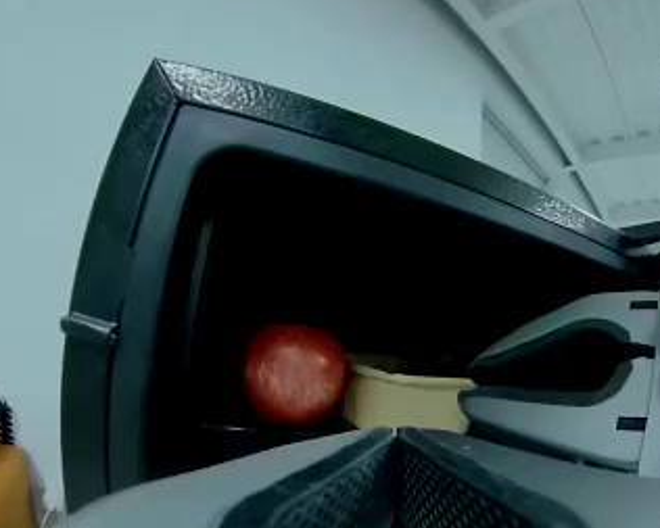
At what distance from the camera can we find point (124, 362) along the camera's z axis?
0.338 ft

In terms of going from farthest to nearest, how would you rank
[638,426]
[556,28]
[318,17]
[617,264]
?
1. [556,28]
2. [318,17]
3. [617,264]
4. [638,426]

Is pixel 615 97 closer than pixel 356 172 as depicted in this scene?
No

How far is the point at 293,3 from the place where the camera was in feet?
3.00

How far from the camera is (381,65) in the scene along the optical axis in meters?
1.15

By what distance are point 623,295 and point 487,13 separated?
217.9 centimetres

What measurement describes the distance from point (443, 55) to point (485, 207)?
5.821 feet

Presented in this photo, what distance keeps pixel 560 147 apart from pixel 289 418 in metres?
3.22

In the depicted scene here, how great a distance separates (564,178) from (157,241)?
11.599ft

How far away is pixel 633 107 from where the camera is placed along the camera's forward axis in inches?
65.81

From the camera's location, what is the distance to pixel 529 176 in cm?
243.9

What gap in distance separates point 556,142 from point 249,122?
3155 millimetres

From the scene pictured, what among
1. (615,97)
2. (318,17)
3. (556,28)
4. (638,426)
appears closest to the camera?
(638,426)

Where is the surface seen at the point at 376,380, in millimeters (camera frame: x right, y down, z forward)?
(31, 82, 210)

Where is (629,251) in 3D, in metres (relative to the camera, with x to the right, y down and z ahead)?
(0.227, -0.012, 0.175)

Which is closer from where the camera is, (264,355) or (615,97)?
(264,355)

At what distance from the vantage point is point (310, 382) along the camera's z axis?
0.673 feet

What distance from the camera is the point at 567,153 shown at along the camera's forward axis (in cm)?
233.3

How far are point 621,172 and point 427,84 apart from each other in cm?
277.9

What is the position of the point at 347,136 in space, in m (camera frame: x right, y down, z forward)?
(0.007, -0.056, 0.133)

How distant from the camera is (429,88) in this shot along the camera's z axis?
52.56 inches

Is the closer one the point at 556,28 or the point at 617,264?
the point at 617,264

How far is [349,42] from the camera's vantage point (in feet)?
3.47
